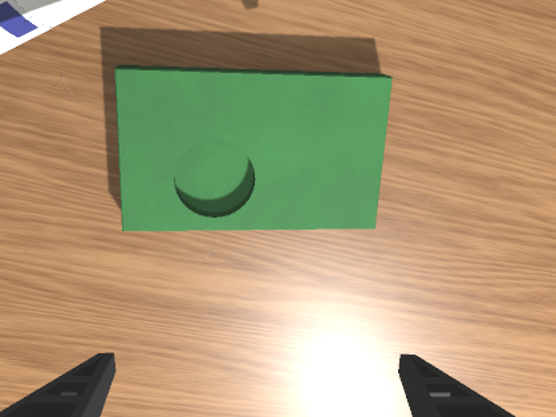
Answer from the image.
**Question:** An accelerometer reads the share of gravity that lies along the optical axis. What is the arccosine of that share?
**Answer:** 22°

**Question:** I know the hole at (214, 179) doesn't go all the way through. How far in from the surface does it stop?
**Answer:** 6 mm

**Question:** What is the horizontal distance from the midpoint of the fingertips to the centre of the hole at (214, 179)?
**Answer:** 33 mm

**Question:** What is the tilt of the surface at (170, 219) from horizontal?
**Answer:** 0°

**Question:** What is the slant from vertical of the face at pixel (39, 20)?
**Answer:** 19°

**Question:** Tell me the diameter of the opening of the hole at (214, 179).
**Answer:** 32 mm

